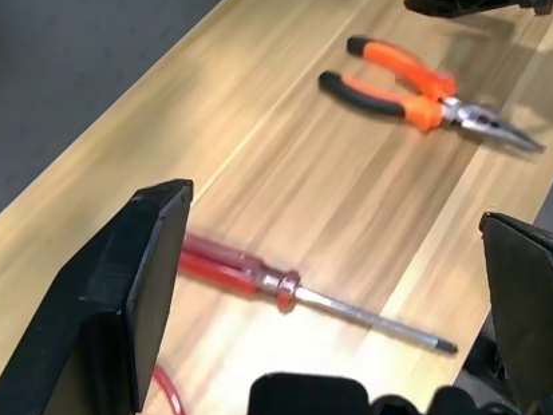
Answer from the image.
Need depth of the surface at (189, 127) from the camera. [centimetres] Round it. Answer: 38
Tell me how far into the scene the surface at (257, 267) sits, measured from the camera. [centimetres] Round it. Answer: 32
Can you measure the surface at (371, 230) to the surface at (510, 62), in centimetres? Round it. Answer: 17
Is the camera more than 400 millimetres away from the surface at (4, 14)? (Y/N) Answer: N.
